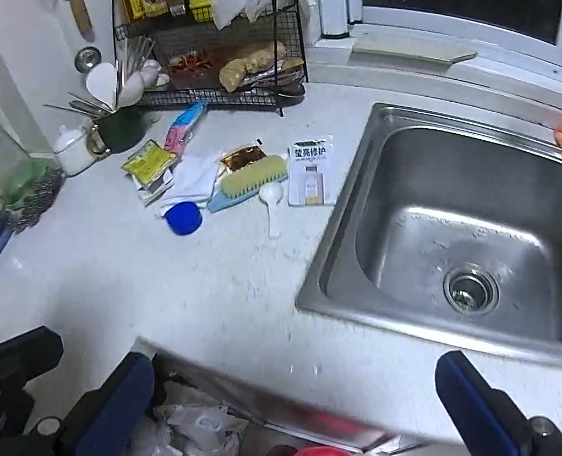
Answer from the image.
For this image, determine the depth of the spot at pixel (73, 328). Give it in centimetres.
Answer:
About 32.8 cm
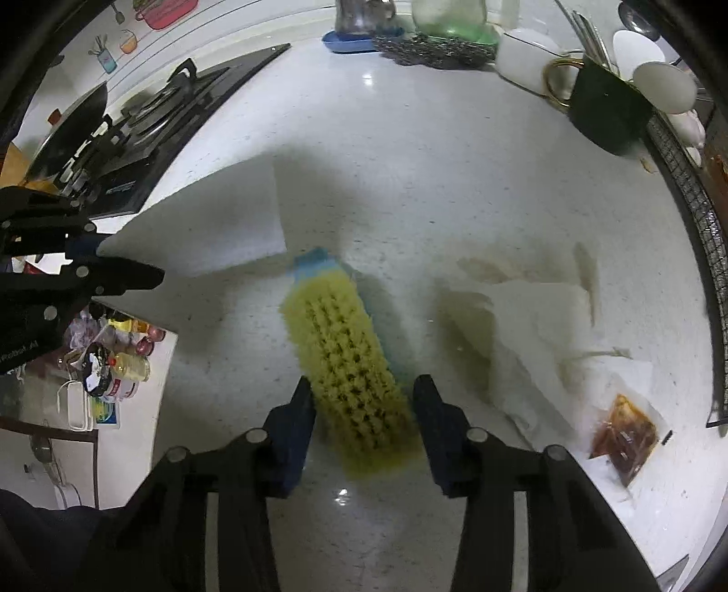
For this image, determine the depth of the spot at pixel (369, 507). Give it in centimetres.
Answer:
About 11.9 cm
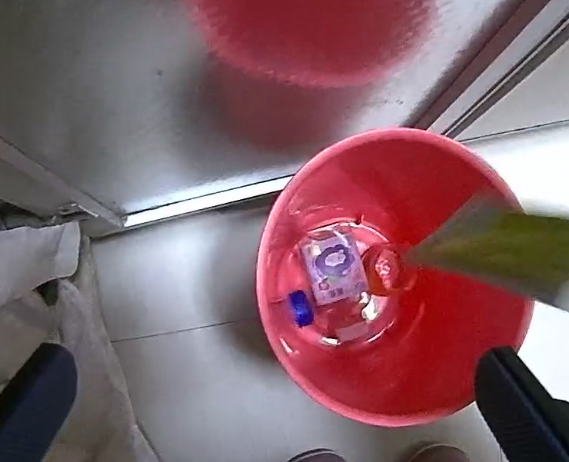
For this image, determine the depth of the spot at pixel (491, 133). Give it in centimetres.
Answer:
About 52.6 cm
